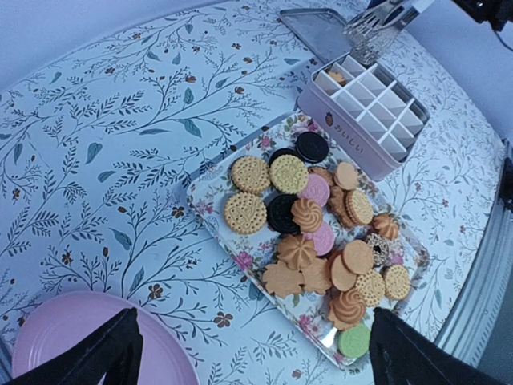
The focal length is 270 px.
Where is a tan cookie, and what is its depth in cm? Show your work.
Pixel: (244, 208)
Endpoints: (245, 192), (245, 234)
Span in the image = 234 − 192 = 42 px
True span ≈ 4.7 cm
Depth = focal length × true span ÷ span in the image = 270 × 4.7 ÷ 42 = 30.2 cm
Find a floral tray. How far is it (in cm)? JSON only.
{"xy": [252, 252], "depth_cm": 29.2}
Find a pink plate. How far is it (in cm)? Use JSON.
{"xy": [66, 318], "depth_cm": 20.7}
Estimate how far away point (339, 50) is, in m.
0.493
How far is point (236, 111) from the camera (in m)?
0.366
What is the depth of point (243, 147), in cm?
32.5
